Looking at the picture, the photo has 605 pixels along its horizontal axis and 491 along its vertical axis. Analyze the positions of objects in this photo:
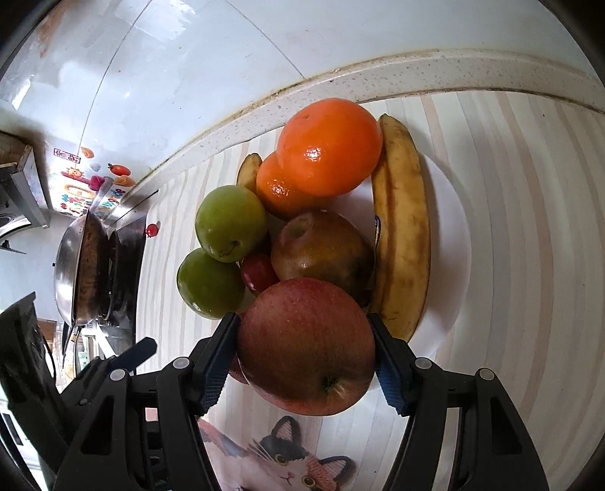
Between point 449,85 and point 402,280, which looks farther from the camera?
point 449,85

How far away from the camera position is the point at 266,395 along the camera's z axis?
86mm

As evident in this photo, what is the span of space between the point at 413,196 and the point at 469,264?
0.169 feet

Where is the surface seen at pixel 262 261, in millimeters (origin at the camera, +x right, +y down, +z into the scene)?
(-27, 3, 162)

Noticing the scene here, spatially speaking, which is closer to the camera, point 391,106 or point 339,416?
point 339,416

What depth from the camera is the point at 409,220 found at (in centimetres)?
11.5

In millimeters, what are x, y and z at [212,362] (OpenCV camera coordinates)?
(-32, 38, 75)

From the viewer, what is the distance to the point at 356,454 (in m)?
0.144

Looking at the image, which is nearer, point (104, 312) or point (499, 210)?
point (499, 210)

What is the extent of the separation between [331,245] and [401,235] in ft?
0.128

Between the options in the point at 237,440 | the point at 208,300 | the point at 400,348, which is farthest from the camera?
the point at 237,440

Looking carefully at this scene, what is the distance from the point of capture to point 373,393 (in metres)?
0.152

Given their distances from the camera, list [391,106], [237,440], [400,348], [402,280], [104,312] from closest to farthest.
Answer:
1. [400,348]
2. [402,280]
3. [391,106]
4. [237,440]
5. [104,312]

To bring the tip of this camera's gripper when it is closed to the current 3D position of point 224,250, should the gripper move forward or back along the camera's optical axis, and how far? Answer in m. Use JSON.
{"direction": "forward", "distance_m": 0.023}

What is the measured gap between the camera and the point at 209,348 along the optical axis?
3.16 inches

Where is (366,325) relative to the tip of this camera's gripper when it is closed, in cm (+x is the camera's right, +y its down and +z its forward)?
(2.6, -0.8, -3.9)

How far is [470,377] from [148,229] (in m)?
0.513

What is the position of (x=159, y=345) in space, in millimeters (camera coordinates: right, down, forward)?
(-248, 155, 337)

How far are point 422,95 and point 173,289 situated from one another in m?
0.421

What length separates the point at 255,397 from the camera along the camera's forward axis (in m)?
0.210

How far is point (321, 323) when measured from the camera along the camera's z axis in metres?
0.085

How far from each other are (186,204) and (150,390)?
1.160 feet

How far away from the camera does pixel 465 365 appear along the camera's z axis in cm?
12.1

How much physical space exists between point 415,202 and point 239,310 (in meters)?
0.149

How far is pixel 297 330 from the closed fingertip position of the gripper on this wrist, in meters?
0.045

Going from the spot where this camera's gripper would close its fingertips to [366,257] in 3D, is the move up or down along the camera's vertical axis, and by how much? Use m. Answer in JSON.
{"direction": "up", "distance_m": 0.036}

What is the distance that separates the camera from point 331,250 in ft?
0.422
